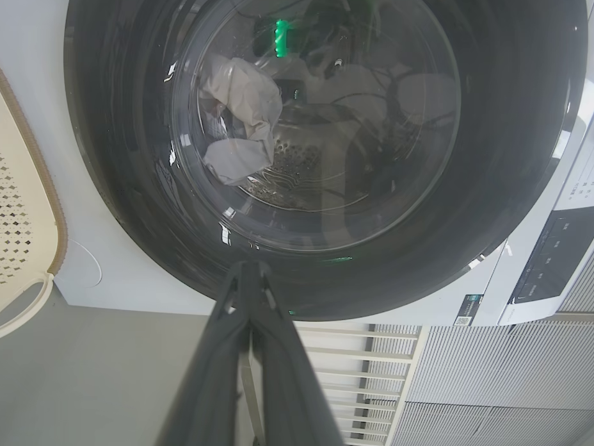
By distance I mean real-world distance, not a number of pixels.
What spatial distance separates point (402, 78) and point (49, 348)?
0.644m

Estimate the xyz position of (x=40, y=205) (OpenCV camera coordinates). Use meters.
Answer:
(-0.316, -0.021, 0.343)

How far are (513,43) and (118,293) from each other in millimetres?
559

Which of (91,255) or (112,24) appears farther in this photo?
(91,255)

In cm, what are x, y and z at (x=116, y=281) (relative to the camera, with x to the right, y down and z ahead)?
(-27.6, 9.1, 44.9)

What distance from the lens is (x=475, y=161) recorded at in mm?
306

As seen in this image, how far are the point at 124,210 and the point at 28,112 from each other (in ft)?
0.517

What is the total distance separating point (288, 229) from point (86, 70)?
0.276m

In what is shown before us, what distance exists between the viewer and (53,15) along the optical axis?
0.835ft

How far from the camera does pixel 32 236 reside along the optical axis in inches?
13.69

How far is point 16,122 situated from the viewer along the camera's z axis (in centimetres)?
29.7

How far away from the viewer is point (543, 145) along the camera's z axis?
0.270m

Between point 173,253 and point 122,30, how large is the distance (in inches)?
9.08

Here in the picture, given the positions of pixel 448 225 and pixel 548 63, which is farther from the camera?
pixel 448 225

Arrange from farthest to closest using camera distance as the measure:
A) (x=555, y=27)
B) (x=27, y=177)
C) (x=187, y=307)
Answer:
(x=187, y=307)
(x=27, y=177)
(x=555, y=27)

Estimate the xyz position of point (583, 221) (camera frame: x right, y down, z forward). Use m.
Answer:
(0.306, -0.002, 0.362)

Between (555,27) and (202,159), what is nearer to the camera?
(555,27)

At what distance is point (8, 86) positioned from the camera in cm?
27.9

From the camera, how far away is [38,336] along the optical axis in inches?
17.74

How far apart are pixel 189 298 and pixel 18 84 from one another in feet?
1.128

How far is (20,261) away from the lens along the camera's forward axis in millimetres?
340

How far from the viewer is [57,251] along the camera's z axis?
13.92 inches

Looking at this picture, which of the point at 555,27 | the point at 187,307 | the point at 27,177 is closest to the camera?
the point at 555,27
